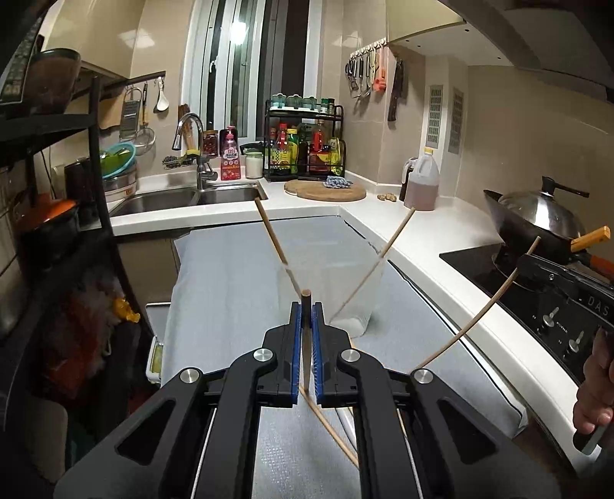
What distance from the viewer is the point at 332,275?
284 mm

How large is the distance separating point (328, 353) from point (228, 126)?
1.246m

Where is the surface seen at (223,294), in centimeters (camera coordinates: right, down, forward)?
(-16.6, 8.9, 43.8)

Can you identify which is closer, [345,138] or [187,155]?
[187,155]

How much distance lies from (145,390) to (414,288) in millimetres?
921

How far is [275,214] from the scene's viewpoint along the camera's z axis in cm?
75.6

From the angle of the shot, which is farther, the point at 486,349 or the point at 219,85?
the point at 219,85

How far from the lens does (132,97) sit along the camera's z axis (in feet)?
2.553

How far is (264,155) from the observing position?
1132mm

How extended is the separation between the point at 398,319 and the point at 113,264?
86.5 cm

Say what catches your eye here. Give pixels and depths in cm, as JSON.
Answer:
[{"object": "chopstick", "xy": [306, 307], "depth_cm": 11.6}, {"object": "mat", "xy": [230, 292], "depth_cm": 44.6}]

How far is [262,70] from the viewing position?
1030 mm

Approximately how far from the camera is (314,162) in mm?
1135

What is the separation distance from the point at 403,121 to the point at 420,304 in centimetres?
78.8

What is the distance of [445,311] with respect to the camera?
38.7cm

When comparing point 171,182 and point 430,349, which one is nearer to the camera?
point 430,349

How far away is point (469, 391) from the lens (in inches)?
9.66

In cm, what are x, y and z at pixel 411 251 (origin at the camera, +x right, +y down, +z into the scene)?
(24.9, 0.5, 52.7)
